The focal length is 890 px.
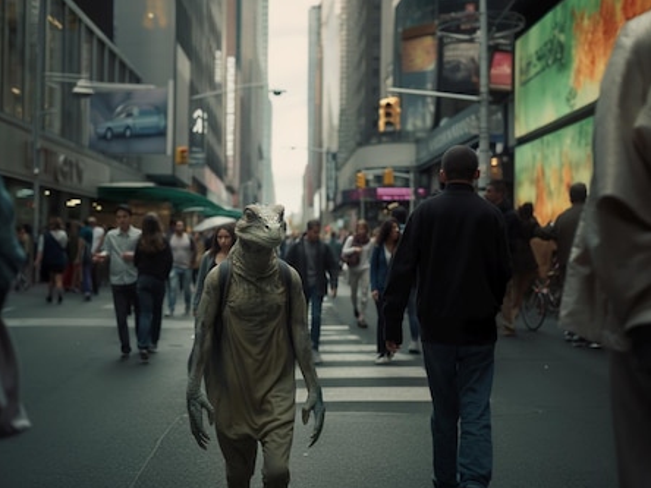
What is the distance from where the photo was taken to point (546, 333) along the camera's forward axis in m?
13.8

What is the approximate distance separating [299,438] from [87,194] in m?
33.8

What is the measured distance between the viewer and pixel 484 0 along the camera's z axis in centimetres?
2648

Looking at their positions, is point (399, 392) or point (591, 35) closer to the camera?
point (399, 392)

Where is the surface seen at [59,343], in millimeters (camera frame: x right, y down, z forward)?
(-3701, 1388, 12260)

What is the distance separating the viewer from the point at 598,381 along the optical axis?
909 centimetres

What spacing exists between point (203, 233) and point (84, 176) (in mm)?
11596

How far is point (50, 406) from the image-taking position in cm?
772

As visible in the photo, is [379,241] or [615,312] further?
[379,241]

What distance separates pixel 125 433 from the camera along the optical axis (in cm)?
668

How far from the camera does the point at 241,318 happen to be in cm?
422

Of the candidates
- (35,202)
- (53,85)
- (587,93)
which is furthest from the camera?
(53,85)

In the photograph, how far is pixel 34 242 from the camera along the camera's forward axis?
2598 cm

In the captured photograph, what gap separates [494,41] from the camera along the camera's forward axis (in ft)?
104

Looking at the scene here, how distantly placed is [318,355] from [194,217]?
61710 millimetres

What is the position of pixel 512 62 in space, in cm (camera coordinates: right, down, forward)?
(630, -614, 3053)

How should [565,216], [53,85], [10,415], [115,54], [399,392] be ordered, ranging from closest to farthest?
[10,415]
[399,392]
[565,216]
[53,85]
[115,54]

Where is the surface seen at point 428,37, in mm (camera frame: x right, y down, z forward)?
(7823, -15683, 68245)

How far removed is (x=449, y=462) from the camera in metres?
4.54

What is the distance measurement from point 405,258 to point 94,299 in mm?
17921

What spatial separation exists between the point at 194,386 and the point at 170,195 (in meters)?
36.4

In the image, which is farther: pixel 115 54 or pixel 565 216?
pixel 115 54

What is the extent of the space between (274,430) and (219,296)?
710mm
